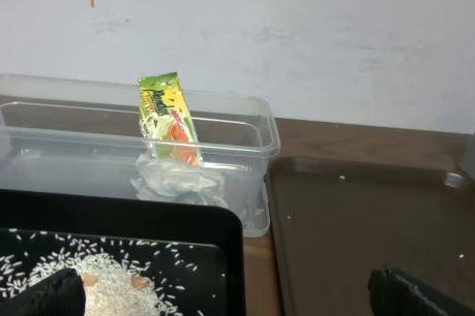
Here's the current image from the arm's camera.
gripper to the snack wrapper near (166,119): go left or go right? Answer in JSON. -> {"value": "left"}
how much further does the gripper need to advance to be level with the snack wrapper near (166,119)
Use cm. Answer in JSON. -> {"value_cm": 27.3}
